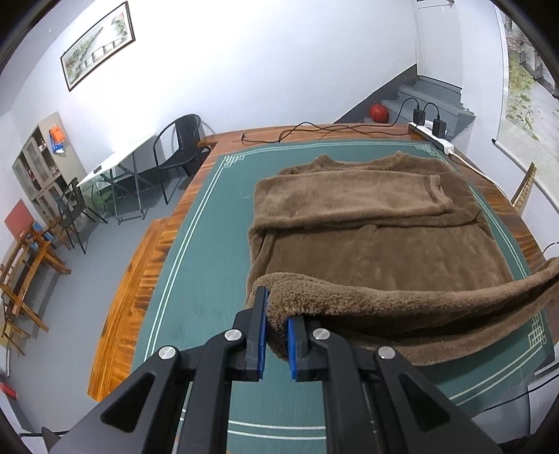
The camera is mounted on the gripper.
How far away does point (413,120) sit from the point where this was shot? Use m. roughly 0.652 metres
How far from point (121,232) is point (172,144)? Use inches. roughly 43.9 inches
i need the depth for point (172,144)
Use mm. roughly 2022 millimetres
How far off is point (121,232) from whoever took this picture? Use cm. roughly 186.9 centimetres
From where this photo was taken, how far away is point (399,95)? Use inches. roughly 62.4 inches
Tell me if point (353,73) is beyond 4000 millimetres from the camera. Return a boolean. false
